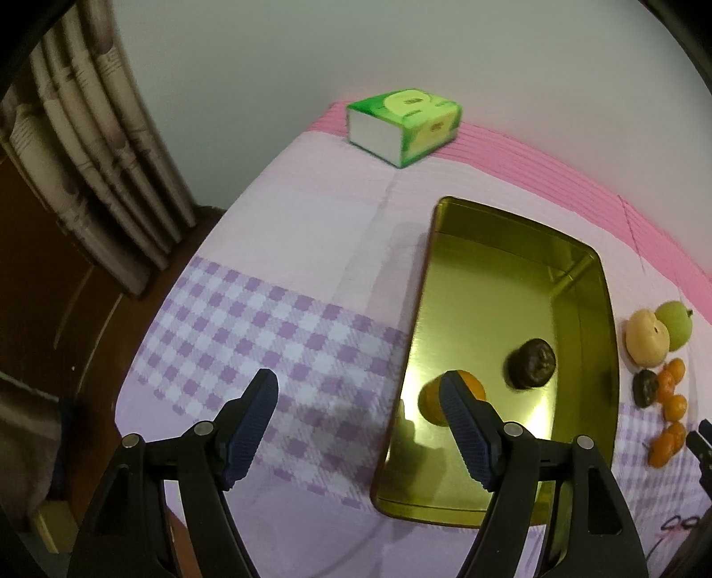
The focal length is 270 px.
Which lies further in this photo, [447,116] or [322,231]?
[447,116]

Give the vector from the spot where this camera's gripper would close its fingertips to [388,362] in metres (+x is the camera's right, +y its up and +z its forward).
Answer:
(0.023, -0.011, 0.064)

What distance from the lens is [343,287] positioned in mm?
224

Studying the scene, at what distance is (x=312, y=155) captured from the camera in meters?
0.316

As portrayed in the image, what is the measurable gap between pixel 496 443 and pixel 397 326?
144 millimetres

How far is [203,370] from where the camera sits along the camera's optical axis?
191 millimetres

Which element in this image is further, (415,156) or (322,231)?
(415,156)

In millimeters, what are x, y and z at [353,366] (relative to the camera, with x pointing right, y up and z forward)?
(-2, -48, 194)

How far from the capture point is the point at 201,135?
0.579 m

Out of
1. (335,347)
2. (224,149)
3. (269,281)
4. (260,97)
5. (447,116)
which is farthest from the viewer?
(224,149)

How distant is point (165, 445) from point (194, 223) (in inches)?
43.09

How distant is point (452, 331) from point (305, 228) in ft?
0.538

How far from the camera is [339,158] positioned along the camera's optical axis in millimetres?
311

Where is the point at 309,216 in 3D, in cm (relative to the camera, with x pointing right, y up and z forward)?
(-4.7, 8.3, 26.3)

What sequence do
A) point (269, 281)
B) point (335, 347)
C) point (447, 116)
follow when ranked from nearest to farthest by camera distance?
point (335, 347), point (269, 281), point (447, 116)

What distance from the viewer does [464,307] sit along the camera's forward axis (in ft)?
0.698

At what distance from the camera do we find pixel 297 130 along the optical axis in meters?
0.504

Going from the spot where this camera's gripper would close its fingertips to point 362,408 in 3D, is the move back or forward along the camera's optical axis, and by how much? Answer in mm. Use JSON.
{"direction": "forward", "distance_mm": 49}

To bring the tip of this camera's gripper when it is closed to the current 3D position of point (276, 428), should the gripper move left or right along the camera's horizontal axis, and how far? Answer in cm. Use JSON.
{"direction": "left", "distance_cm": 5.7}

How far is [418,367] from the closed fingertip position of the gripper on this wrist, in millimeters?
77

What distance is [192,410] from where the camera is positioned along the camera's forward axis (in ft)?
0.577

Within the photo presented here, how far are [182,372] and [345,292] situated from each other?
0.155 meters

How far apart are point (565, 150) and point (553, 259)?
0.283m

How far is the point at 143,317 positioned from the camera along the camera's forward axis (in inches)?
31.03

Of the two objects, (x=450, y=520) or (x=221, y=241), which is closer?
(x=450, y=520)

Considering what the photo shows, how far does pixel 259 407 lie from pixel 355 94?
1.674 ft

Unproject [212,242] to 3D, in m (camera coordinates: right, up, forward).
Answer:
(-0.150, 0.059, 0.252)
